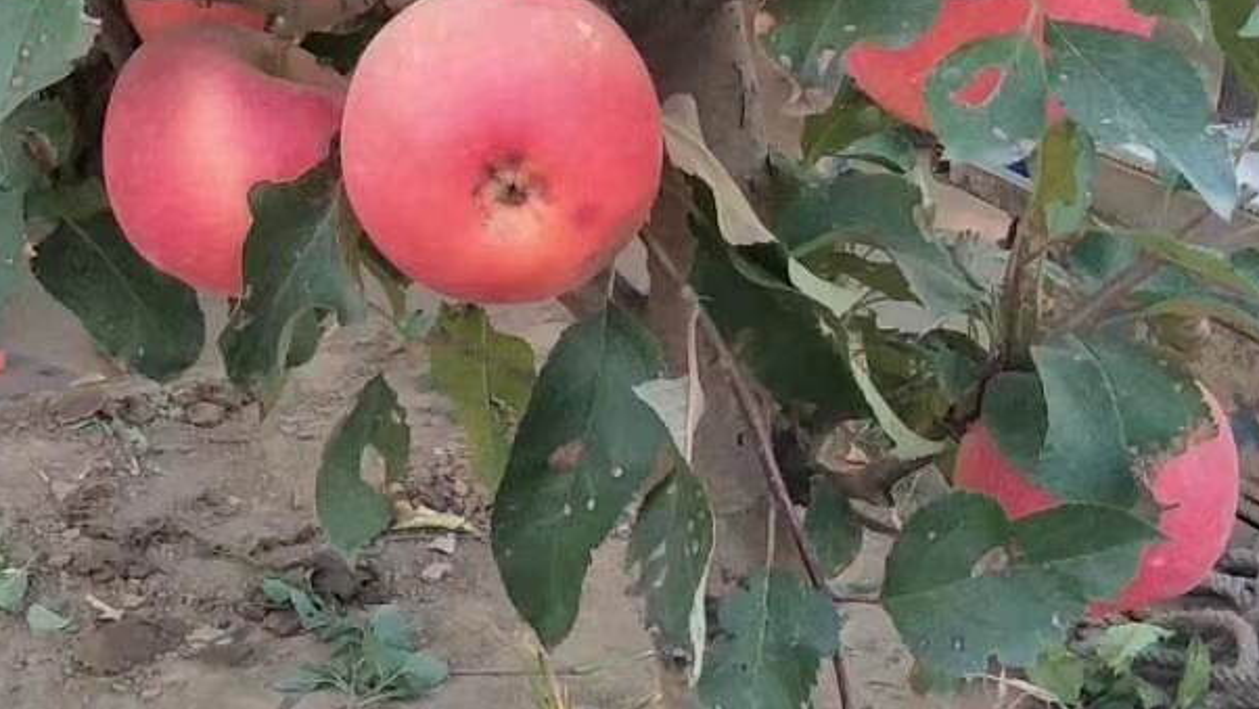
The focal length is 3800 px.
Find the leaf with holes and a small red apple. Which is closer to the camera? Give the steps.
Leaf with holes: at (576, 467), depth ≈ 92.9 cm
Small red apple: at (502, 141), depth ≈ 80.8 cm
Compare the depths: 80.8 < 92.9
Answer: small red apple
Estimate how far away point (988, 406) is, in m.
1.020
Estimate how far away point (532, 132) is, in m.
0.809
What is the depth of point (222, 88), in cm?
90.7
